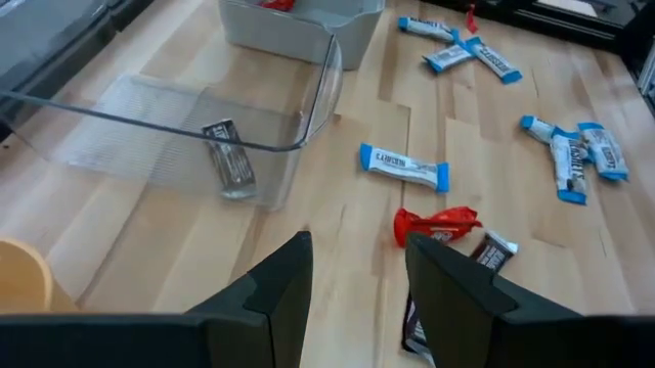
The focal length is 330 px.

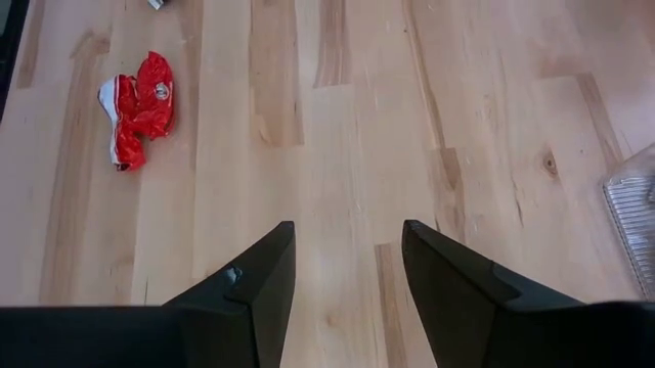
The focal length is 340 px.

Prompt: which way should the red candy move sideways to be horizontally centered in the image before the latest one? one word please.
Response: left

